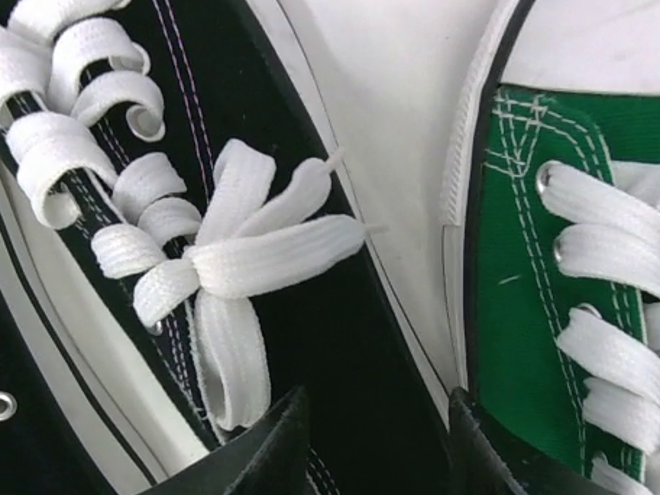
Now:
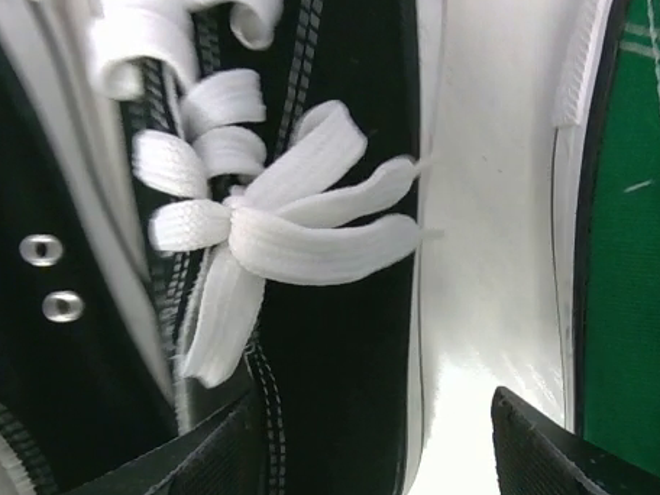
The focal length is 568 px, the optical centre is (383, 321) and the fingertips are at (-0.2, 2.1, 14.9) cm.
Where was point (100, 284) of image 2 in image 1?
[31, 380]
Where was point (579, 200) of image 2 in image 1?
[464, 289]
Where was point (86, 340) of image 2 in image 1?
[25, 438]
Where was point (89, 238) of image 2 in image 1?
[16, 336]
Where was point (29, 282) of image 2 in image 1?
out of view
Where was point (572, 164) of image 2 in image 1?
[457, 257]
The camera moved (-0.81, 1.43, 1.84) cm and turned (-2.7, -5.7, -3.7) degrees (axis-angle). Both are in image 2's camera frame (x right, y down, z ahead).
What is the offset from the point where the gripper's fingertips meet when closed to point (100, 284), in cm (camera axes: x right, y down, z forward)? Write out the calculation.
Match in image 1: (31, 380)
Lens distortion: small
Without the rotation = (31, 380) rotated by (2.7, 5.7, 3.7) degrees = (104, 331)
Parallax in y = 331 - 284 = 47 px
Pixels from centre = 331 - 321 = 10 px
Depth = (focal length * move down - pixels from centre * move ahead) / parallax = (568 * 1.43 - 10 * 1.84) / 47 = (812.24 - 18.4) / 47 = 793.84 / 47 = 16.9 cm
Right of the camera = (x - centre x) * depth / focal length = (100 - 383) * 16.9 / 568 = -8.4 cm
Down from the camera = (y - centre y) * depth / focal length = (284 - 321) * 16.9 / 568 = -1.1 cm
From the fingertips = (right, down, depth) - fingertips = (-8.4, -1.1, 16.9) - (-0.2, 2.1, 14.9) = (-8.2, -3.2, 2.0) cm
Between the fingers? no
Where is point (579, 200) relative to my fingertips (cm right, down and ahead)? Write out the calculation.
Match in image 1: (464, 289)
Lens distortion: small
Without the rotation = (464, 289) rotated by (2.7, 5.7, 3.7) degrees = (526, 268)
Parallax in y = 268 - 200 = 68 px
Pixels from centre = 268 - 321 = -53 px
Depth = (focal length * move down - pixels from centre * move ahead) / parallax = (568 * 1.43 - (-53) * 1.84) / 68 = (812.24 - (-97.52)) / 68 = 909.76 / 68 = 13.4 cm
Right of the camera = (x - centre x) * depth / focal length = (579 - 383) * 13.4 / 568 = 4.6 cm
Down from the camera = (y - centre y) * depth / focal length = (200 - 321) * 13.4 / 568 = -2.9 cm
From the fingertips = (right, down, depth) - fingertips = (4.6, -2.9, 13.4) - (-0.2, 2.1, 14.9) = (4.8, -5.0, -1.5) cm
Between the fingers? no
